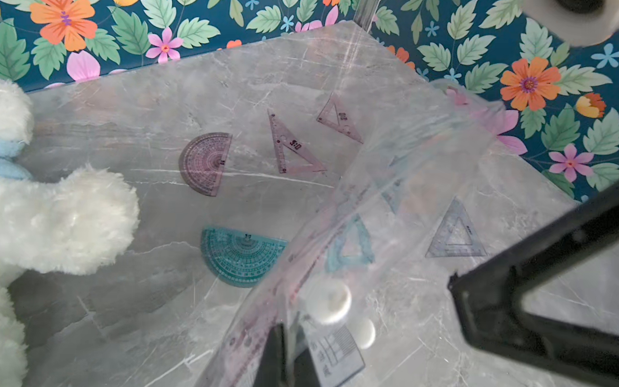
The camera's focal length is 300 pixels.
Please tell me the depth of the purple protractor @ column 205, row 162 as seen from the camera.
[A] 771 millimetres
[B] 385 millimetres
[B]
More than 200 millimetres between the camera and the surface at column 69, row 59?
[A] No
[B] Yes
[B]
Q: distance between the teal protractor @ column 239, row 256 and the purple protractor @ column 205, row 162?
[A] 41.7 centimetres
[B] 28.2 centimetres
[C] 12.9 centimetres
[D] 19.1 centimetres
[C]
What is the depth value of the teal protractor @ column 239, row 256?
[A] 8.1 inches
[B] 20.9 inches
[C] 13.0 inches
[C]
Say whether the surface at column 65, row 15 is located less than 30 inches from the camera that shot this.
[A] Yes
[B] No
[A]
